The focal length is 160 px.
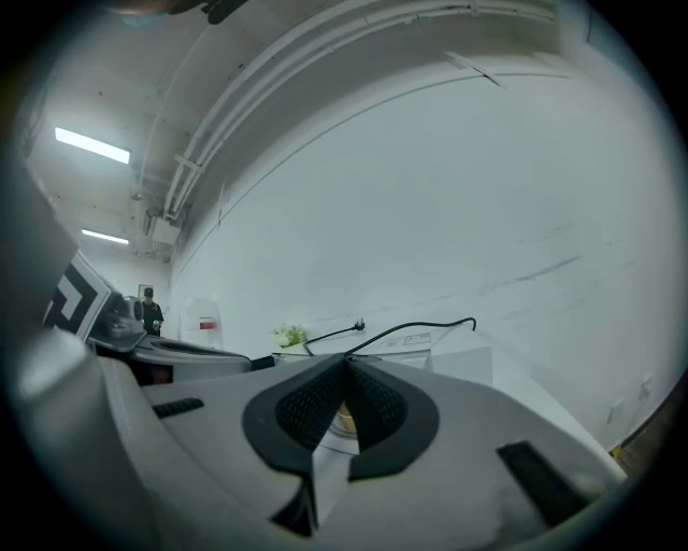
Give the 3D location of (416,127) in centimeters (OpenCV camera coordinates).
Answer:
(35.0, -70.6, 59.3)

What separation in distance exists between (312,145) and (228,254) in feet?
3.727

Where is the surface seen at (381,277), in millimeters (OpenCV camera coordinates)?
(136, 16, 591)

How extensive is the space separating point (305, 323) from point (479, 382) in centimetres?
68.8

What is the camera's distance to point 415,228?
552mm

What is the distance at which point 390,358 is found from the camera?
0.245m

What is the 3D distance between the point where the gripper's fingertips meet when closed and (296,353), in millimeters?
291

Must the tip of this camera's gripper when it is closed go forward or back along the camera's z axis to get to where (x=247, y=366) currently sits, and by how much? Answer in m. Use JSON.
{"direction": "forward", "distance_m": 0.037}

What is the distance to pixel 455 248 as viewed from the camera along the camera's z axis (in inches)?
18.78

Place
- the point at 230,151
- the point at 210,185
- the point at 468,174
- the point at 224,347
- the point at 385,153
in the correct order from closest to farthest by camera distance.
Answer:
1. the point at 468,174
2. the point at 385,153
3. the point at 224,347
4. the point at 230,151
5. the point at 210,185

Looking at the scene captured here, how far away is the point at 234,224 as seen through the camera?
130.9cm

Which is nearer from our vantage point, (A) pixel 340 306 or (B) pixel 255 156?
(A) pixel 340 306

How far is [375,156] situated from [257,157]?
1.407 meters

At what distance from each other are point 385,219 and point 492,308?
1.613 ft

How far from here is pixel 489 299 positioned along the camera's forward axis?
40.2 centimetres

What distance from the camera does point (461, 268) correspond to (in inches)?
18.07

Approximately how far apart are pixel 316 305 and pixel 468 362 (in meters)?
0.621

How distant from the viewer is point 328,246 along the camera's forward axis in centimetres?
72.9

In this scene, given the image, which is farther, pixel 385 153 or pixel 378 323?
pixel 385 153

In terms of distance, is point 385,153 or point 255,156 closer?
point 385,153

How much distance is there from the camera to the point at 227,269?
1.248 m

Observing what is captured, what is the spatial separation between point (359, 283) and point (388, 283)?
11.4 centimetres

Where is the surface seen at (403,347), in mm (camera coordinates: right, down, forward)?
(102, 128, 256)

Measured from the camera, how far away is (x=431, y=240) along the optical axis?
518mm

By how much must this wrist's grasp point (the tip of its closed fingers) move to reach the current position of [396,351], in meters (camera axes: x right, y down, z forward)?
(0.092, 0.077, 0.140)

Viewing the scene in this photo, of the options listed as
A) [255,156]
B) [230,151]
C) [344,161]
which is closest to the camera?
[344,161]

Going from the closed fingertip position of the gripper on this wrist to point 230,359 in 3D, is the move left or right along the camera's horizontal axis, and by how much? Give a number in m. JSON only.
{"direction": "left", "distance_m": 0.105}
